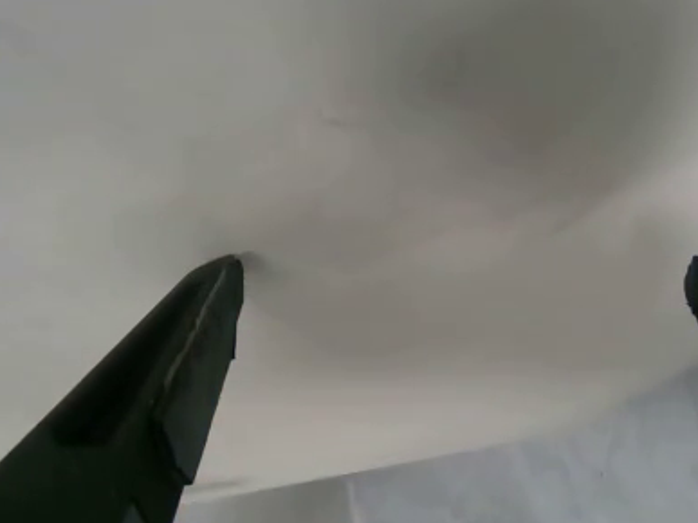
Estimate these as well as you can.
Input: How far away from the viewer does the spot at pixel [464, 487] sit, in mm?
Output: The camera is 839 mm from the spot at pixel [464, 487].
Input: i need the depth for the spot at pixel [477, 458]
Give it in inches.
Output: The spot at pixel [477, 458] sits about 32.6 in away.
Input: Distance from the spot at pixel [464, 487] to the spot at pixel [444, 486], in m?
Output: roughly 0.036 m
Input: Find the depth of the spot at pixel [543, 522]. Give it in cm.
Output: I'd say 73.9 cm.
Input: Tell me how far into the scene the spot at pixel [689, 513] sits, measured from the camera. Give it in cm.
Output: Roughly 61.1 cm.
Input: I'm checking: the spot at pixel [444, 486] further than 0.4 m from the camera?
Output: Yes.
